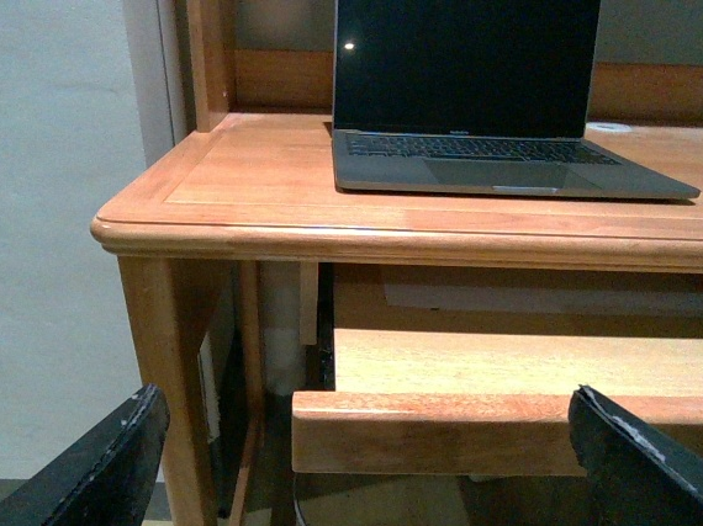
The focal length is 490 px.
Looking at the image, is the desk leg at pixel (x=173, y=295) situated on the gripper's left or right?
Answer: Left
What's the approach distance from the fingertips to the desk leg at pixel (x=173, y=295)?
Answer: 25.2 cm
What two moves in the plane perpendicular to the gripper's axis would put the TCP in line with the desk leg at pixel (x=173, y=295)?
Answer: Left 12.6 cm, down 11.4 cm
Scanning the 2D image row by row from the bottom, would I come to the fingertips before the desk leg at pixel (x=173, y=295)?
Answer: Yes
